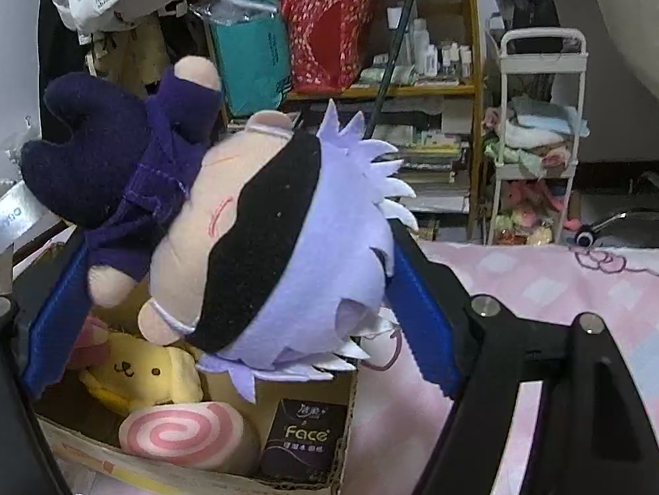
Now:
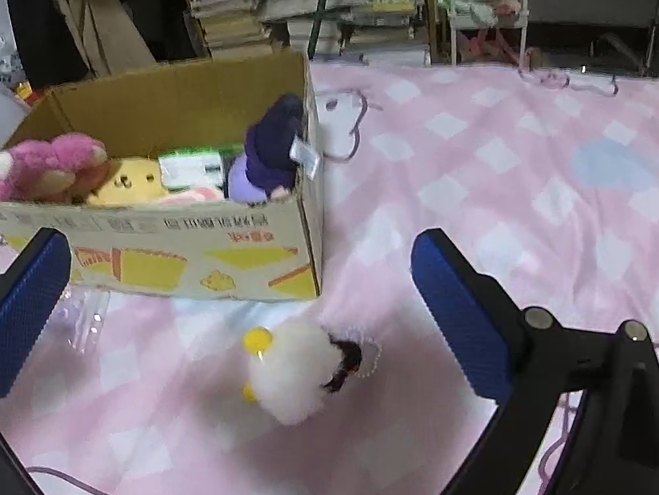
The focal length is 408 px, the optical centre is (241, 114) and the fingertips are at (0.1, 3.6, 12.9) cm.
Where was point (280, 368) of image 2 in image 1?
out of view
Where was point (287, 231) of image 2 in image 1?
out of view
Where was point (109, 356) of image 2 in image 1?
out of view
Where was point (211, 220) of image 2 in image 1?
[224, 485]
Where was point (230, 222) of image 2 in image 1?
[248, 490]
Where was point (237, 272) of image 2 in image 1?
out of view
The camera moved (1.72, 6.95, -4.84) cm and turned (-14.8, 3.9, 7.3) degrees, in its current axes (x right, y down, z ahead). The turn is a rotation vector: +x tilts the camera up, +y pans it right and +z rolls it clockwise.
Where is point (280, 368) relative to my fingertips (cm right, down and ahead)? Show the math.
In image 1: out of view, so can't triangulate
Estimated depth ≈ 17.8 cm
Right of the camera ≈ 2.0 cm
Down from the camera ≈ 12.9 cm
From the fingertips = (right, down, depth) - fingertips = (2.0, 12.9, 17.8) - (0.1, 3.6, 12.9) = (1.9, 9.3, 4.9) cm
Would closing now pinch that exact spot? no
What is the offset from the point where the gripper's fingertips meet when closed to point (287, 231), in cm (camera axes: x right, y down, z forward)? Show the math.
In image 1: out of view, so can't triangulate
Estimated depth ≈ 20.7 cm
Right of the camera ≈ 2.4 cm
Down from the camera ≈ 6.1 cm
From the fingertips = (right, down, depth) - fingertips = (2.4, 6.1, 20.7) - (0.1, 3.6, 12.9) = (2.3, 2.5, 7.8) cm
Would closing now pinch that exact spot? no
